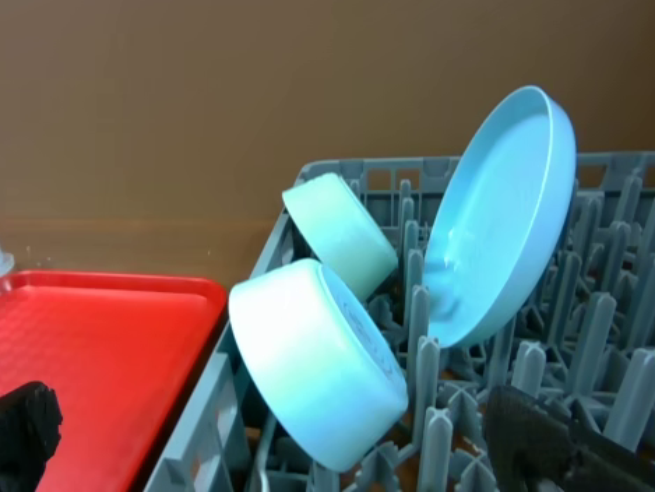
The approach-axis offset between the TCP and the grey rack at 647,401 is 4 in.
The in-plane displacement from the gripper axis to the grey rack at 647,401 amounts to 8 in to the right and 4 in down.
